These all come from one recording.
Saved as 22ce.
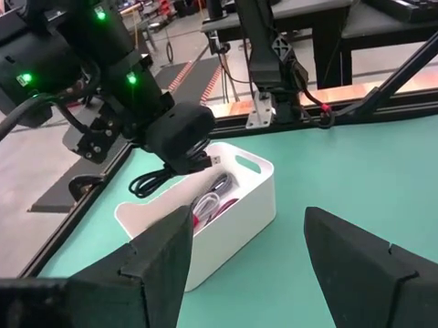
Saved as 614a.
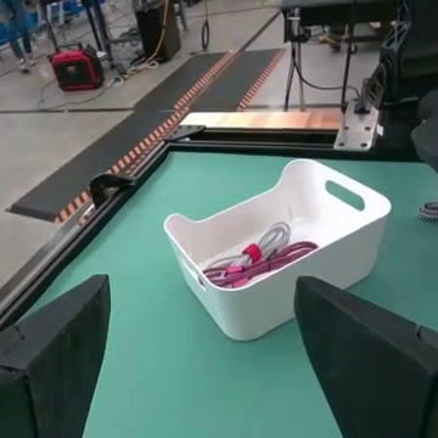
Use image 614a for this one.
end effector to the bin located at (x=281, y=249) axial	32 cm.
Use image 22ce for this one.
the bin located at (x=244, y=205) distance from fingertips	26 cm.
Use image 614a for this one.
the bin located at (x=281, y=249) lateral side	Right.
